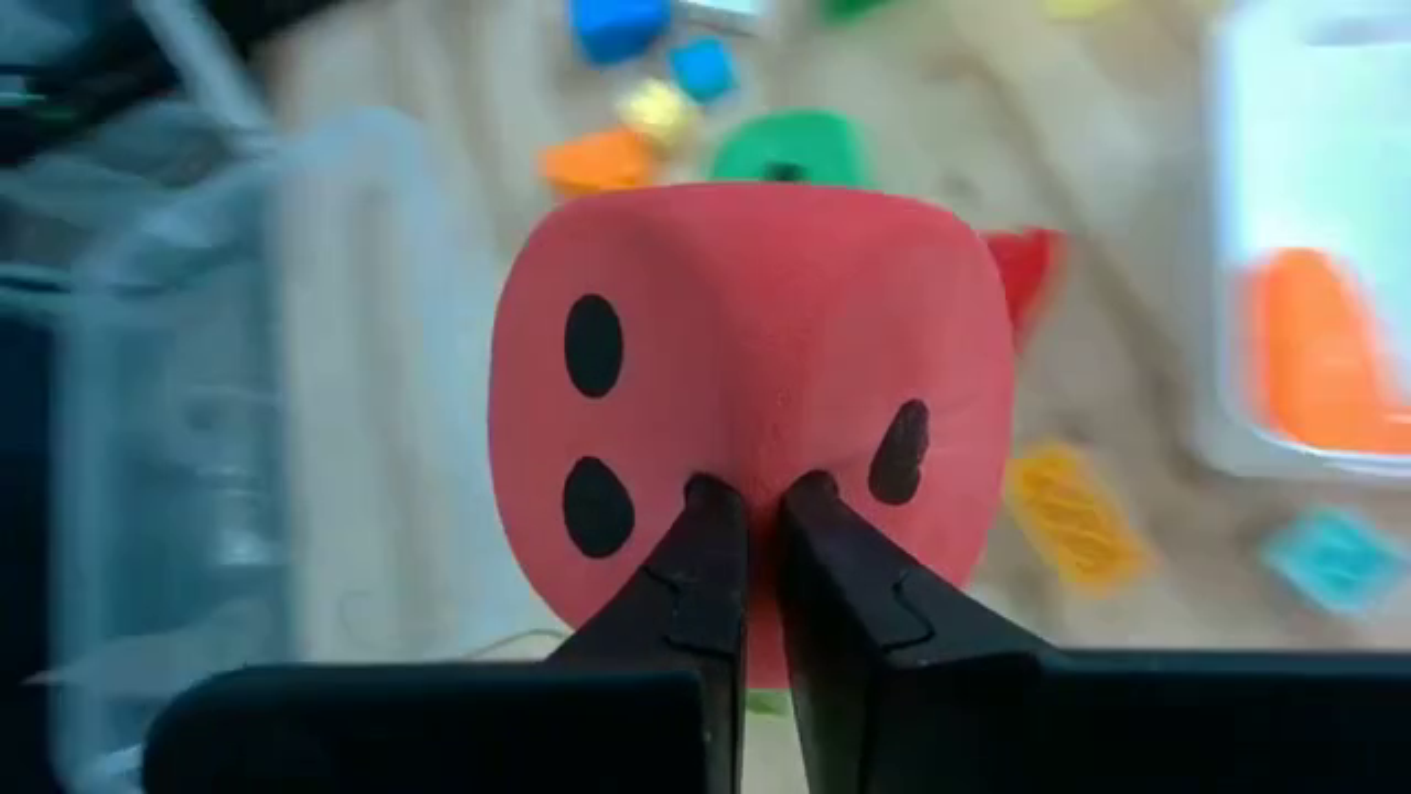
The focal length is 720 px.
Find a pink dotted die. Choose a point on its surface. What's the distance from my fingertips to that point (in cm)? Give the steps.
Where the fingertips would meet: at (773, 519), depth ~ 10.9 cm
Pink dotted die: at (750, 331), depth ~ 10.3 cm
Forward = object depth - fingertip depth = 10.3 - 10.9 = -0.6 cm
Right of the fingertips ~ -0.4 cm
Down from the fingertips ~ -2.8 cm
Total distance = sqrt(forward**2 + right**2 + down**2) = sqrt((-0.6)**2 + (-0.4)**2 + (-2.8)**2) = 2.9 cm
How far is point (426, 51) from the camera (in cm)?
54.1
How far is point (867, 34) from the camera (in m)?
0.44
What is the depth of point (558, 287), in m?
0.13
